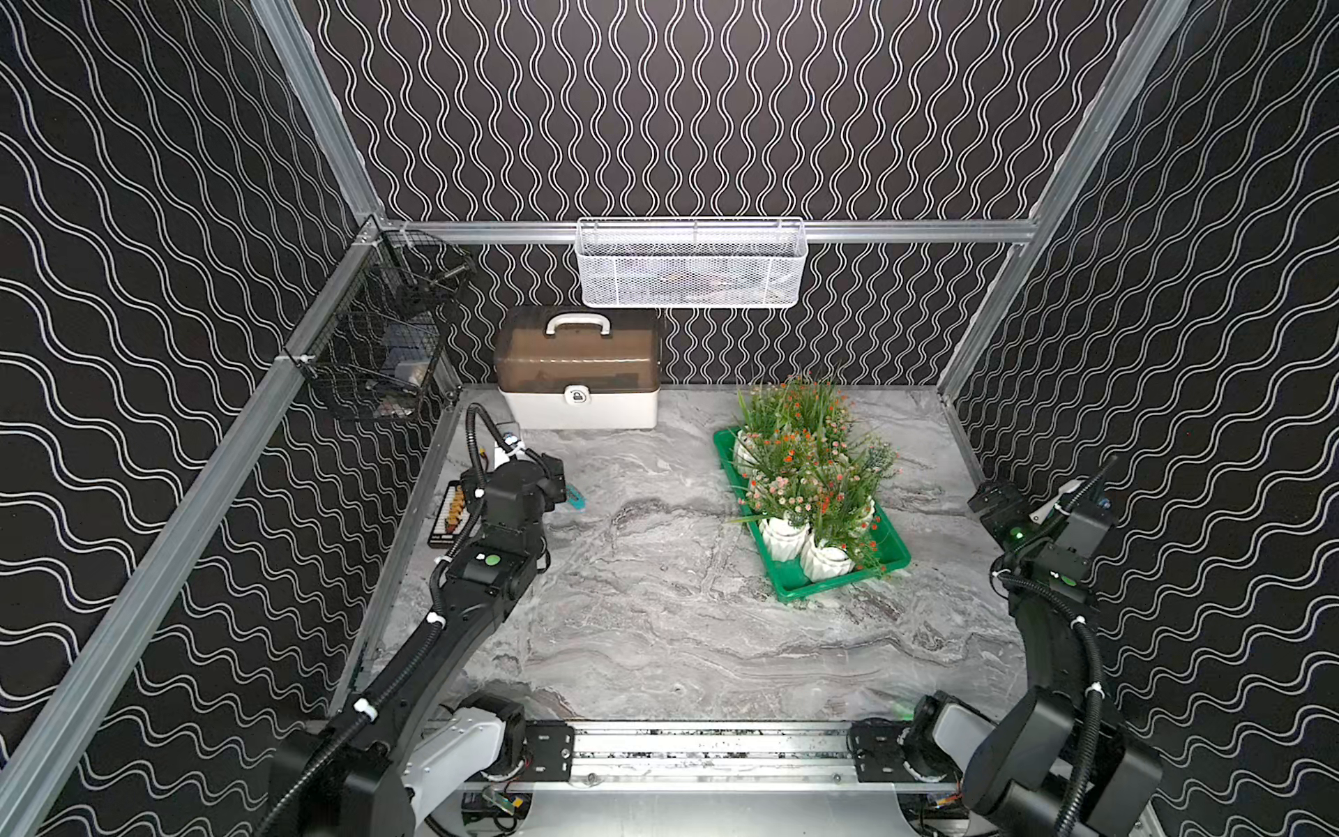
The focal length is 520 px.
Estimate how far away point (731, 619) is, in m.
0.885
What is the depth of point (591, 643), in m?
0.863
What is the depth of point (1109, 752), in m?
0.427
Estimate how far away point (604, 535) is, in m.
0.987
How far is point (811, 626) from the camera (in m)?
0.877
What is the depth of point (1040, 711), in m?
0.422
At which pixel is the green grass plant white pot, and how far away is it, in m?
(765, 416), 1.005 m
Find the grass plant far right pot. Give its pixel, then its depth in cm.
(839, 538), 88.2 cm
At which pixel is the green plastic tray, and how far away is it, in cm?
(887, 544), 90.4 cm
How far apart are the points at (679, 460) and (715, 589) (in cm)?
29.0
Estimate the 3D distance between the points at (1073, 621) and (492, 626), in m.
0.593
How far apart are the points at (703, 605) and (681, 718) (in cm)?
18.1
